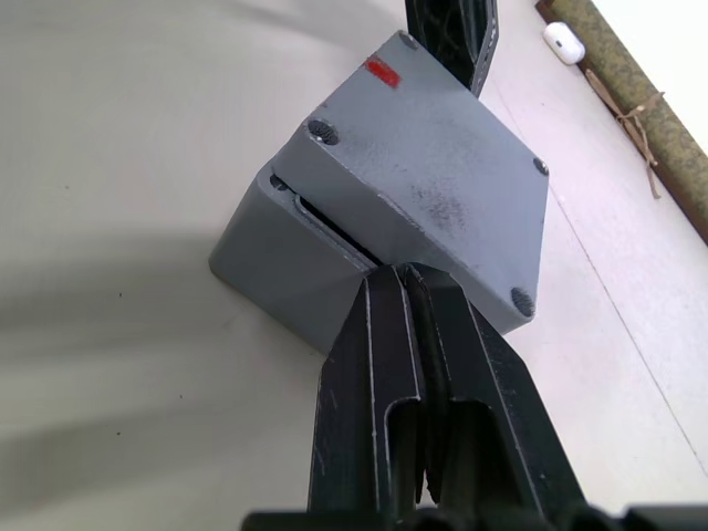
- I want to know how far the spot at (607, 151) is from the camera. [cm] Answer in a sentence.
- The camera is 42.1 centimetres from the spot at (607, 151).
- Estimate the distance that separates the spot at (587, 238) and the spot at (61, 266). [cm] Tell me briefly.
- Around 30.3 centimetres.
- How far back is the spot at (544, 19) relative to the spot at (61, 266), as seen by the camera? [cm] Answer in a sentence.
- The spot at (544, 19) is farther by 43.6 centimetres.
- is the spot at (537, 212) closer than 20 centimetres to the camera
- Yes.
- Depth of the spot at (459, 196) from the viewer? [cm] Tell me briefly.
- About 11.3 centimetres from the camera.
